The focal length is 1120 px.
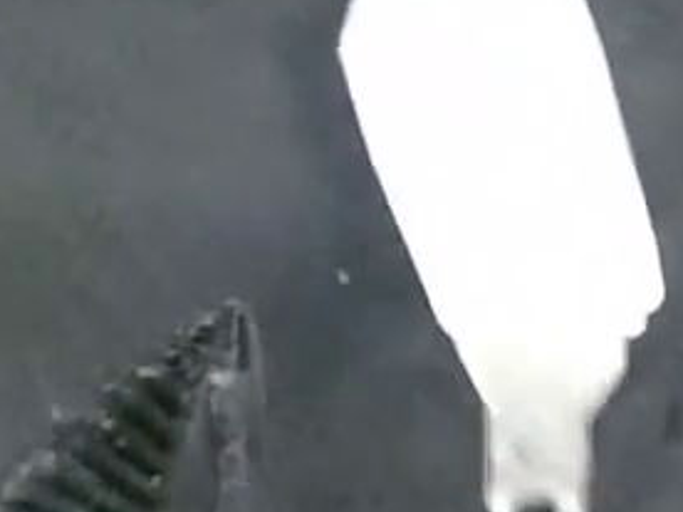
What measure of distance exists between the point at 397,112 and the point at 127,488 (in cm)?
6.3

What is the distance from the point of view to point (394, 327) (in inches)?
6.93

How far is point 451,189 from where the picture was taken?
0.143m

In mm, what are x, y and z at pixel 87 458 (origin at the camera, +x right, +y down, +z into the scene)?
(-23, 18, 104)

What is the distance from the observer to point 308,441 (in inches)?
7.37

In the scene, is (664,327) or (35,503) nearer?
(35,503)

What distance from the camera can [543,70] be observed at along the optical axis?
14.2cm

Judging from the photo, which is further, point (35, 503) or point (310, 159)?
point (310, 159)

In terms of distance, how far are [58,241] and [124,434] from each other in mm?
67

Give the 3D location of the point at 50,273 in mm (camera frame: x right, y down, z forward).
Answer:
(-44, 3, 170)

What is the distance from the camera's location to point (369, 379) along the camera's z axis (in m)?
0.181

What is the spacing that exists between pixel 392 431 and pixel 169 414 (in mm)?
80

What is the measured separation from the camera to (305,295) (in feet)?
0.567

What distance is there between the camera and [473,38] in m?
0.141

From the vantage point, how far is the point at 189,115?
157mm

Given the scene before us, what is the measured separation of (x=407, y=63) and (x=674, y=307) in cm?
6.4

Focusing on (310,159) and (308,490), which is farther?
(308,490)

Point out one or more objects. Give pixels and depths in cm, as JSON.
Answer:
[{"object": "plug", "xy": [498, 169], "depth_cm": 14.2}]
